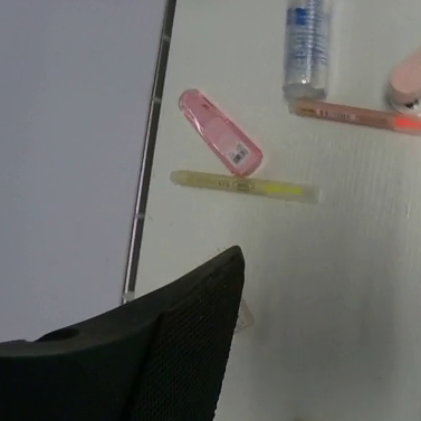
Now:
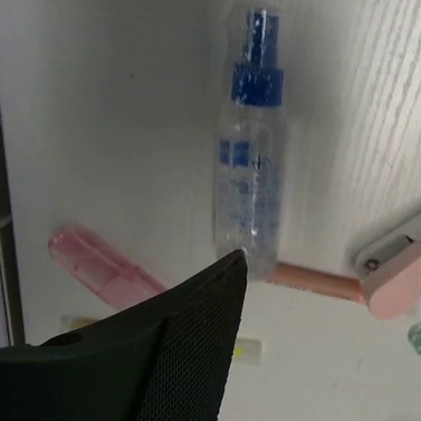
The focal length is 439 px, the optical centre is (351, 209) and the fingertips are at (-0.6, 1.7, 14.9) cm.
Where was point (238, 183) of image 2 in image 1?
[299, 37]
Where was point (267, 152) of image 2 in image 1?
[319, 8]
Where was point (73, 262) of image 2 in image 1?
[189, 109]
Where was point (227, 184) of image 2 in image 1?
[292, 40]
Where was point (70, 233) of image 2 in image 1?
[192, 93]
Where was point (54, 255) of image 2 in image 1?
[180, 105]
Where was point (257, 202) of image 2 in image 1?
[312, 47]
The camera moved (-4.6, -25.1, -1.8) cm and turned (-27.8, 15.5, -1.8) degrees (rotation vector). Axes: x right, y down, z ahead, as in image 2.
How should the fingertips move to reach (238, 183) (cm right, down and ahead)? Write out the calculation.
Match in image 1: (299, 37)
Lens distortion: small
Corrected for the turn = (299, 37) rotated by (27.8, -15.5, 1.8) degrees = (127, -345)
Shift in y = -345 − 183 = -528 px
Pixels from centre = -345 − 209 = -554 px
Depth = (focal length × move down − pixels from centre × move ahead) / shift = (439 × (-25.1) − (-554) × (-1.8)) / (-528) = (-11018.9 − 997.2) / (-528) = -12016.1 / (-528) = 22.8 cm
Right of the camera = (x − centre x) × depth / focal length = (238 − 351) × 22.8 / 439 = -5.9 cm
Down from the camera = (y − centre y) × depth / focal length = (183 − 209) × 22.8 / 439 = -1.4 cm
Offset = (right, down, depth) − fingertips = (-5.9, -1.4, 22.8) − (-0.6, 1.7, 14.9) = (-5.3, -3.1, 7.9) cm
Between the fingers? no
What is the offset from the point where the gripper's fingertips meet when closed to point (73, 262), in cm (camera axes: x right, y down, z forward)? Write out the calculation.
Match in image 1: (189, 109)
Lens distortion: small
Corrected for the turn = (189, 109) rotated by (27.8, -15.5, 1.8) degrees = (-44, -234)
Shift in y = -234 − 262 = -496 px
Pixels from centre = -234 − 209 = -443 px
Depth = (focal length × move down − pixels from centre × move ahead) / shift = (439 × (-25.1) − (-443) × (-1.8)) / (-496) = (-11018.9 − 797.4) / (-496) = -11816.3 / (-496) = 23.8 cm
Right of the camera ≈ -15.3 cm
Down from the camera ≈ 2.9 cm
Offset = (right, down, depth) − fingertips = (-15.3, 2.9, 23.8) − (-0.6, 1.7, 14.9) = (-14.7, 1.2, 8.9) cm
Between the fingers? no
